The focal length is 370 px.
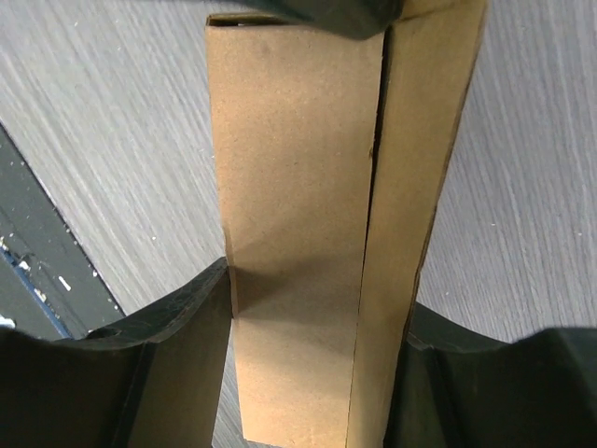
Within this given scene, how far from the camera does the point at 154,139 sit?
0.733 feet

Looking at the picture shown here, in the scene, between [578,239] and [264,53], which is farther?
[578,239]

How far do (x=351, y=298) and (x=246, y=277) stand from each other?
38 millimetres

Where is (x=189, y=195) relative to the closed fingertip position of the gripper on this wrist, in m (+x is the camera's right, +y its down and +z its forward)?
(-0.068, -0.036, 0.086)

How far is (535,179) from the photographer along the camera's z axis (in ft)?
0.663

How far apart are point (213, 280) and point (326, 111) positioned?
6.2 cm

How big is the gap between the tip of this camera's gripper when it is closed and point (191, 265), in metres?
0.130

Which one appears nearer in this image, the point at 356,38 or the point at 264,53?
the point at 356,38

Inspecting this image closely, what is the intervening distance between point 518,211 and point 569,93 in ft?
0.215

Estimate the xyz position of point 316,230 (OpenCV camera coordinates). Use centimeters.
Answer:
(0.5, 0.2, 12.0)

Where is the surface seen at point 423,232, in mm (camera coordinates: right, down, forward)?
(25, 2, 74)

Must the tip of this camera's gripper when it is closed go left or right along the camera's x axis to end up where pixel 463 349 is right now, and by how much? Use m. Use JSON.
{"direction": "right", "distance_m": 0.030}

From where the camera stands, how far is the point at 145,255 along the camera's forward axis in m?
0.258

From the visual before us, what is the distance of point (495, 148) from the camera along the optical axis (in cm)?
19.9

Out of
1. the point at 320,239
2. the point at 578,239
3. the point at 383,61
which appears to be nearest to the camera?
the point at 383,61

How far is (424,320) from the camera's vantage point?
0.282ft

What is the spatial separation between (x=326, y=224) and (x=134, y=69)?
163mm

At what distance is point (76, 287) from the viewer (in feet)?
0.912

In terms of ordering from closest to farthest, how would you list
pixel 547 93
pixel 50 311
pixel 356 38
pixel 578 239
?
pixel 356 38, pixel 547 93, pixel 578 239, pixel 50 311

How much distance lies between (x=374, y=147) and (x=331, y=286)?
0.051 m

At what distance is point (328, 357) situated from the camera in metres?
0.143

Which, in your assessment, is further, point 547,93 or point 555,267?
point 555,267

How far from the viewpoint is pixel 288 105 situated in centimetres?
10.4

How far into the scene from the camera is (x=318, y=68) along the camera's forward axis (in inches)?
3.88

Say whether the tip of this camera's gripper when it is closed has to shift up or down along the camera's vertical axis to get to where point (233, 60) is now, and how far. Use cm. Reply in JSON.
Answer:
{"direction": "up", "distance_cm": 6.3}

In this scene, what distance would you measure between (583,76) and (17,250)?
0.377m

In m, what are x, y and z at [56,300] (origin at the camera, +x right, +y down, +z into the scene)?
(-0.192, 0.060, 0.285)
